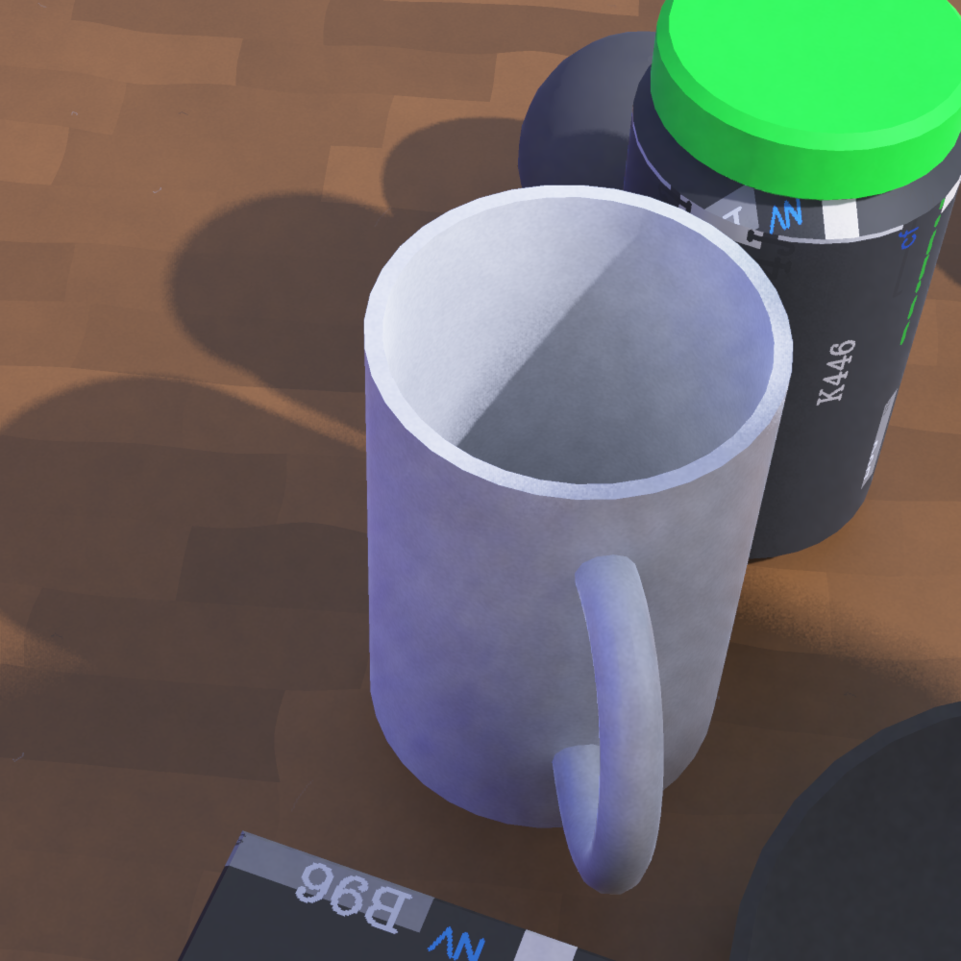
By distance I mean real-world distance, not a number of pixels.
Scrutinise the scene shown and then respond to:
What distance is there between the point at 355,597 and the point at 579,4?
20.4cm

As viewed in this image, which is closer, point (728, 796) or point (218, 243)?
point (728, 796)

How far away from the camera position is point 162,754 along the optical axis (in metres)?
0.39

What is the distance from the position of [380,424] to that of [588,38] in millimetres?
239

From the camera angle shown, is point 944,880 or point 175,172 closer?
point 944,880

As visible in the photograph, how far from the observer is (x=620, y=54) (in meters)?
0.44

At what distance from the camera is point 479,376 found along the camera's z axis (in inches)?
14.74

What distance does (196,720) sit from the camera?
1.289 ft

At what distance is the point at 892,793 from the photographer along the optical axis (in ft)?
1.20

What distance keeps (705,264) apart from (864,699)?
0.11 meters

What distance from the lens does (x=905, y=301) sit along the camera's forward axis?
36.7 centimetres

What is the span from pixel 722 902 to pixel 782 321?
0.374 ft

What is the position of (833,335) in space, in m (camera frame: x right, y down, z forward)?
(0.064, -0.026, 0.364)

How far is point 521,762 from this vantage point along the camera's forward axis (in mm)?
363

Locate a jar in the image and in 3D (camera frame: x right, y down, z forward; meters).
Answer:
(814, 205), at (0.057, -0.047, 0.343)

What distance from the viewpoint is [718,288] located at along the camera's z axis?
34.4cm

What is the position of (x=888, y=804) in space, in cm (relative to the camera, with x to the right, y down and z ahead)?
(7.5, 5.9, 36.5)

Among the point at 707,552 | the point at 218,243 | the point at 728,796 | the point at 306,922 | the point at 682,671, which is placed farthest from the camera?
the point at 218,243
